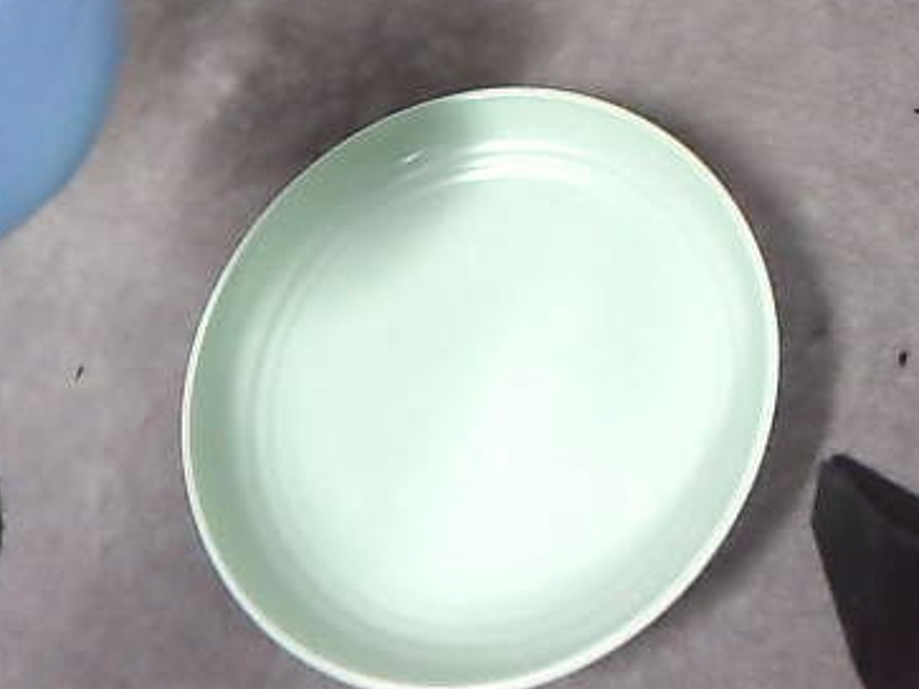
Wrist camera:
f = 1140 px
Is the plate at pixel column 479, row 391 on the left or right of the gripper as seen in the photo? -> Right.
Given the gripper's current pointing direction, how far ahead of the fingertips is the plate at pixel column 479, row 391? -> 0.223 m.
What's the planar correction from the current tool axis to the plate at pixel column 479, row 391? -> Right 0.023 m, then down 0.114 m.
